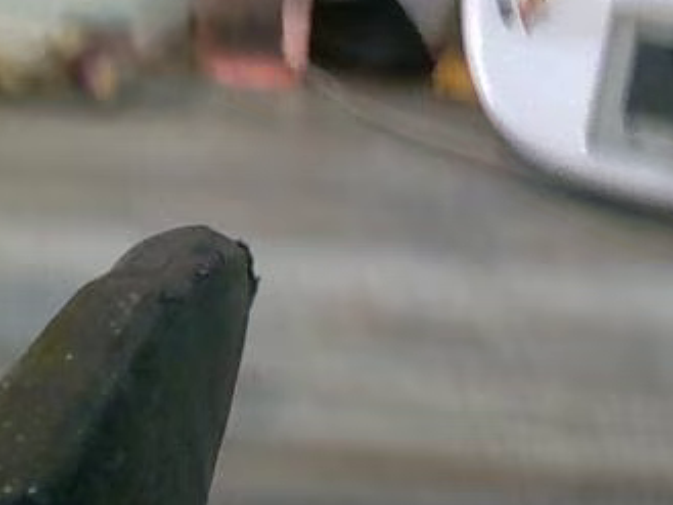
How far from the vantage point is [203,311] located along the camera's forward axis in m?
0.085

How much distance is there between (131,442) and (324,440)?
0.180 m

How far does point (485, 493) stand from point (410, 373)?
0.056m

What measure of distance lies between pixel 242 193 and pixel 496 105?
0.134 meters

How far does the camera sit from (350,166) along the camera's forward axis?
431mm

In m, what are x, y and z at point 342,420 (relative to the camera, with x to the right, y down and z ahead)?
(0.002, 0.050, 0.254)

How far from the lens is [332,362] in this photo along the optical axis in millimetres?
278

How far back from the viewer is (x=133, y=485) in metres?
0.071

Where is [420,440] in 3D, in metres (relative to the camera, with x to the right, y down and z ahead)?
(0.025, 0.056, 0.248)

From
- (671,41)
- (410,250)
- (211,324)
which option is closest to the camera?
(211,324)

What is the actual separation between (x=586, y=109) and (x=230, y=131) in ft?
0.624

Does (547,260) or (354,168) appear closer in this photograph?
(547,260)

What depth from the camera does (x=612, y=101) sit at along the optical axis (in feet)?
1.317

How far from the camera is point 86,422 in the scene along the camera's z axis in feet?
0.211

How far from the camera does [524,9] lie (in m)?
0.422

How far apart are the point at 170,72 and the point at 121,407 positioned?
479 millimetres

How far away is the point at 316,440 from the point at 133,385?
0.594 feet

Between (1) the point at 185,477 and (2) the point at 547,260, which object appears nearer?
(1) the point at 185,477

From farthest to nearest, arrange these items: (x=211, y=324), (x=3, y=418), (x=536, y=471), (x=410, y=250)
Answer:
(x=410, y=250) > (x=536, y=471) > (x=211, y=324) > (x=3, y=418)

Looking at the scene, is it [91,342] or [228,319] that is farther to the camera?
[228,319]

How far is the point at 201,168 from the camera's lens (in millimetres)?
410

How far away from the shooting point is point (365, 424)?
9.96 inches

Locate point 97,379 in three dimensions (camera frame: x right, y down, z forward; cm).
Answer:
(-1.8, 1.0, 6.7)
